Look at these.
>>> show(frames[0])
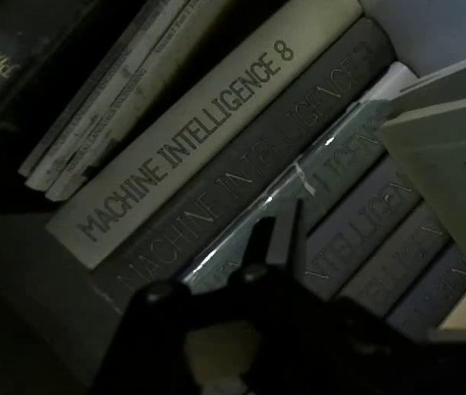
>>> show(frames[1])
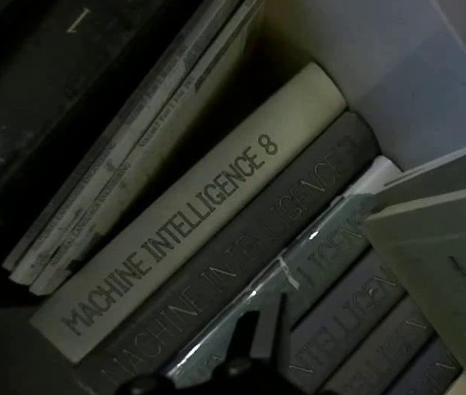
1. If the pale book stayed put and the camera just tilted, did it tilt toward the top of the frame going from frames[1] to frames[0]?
No.
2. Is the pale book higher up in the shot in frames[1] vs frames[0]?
No.
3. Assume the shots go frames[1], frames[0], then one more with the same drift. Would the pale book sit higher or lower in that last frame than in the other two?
Higher.
